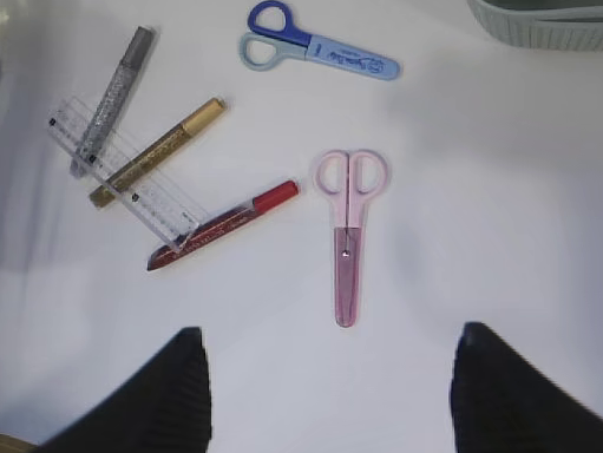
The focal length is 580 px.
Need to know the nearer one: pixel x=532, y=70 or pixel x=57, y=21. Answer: pixel x=532, y=70
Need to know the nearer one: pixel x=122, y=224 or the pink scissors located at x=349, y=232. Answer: the pink scissors located at x=349, y=232
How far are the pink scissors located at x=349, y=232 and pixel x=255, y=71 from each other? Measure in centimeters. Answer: 14.4 cm
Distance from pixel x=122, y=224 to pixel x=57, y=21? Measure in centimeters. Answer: 18.6 cm
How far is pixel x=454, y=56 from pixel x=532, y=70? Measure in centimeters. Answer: 5.2 cm
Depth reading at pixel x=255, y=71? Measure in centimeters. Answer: 43.9 cm
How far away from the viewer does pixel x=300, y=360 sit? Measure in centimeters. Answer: 41.5 cm
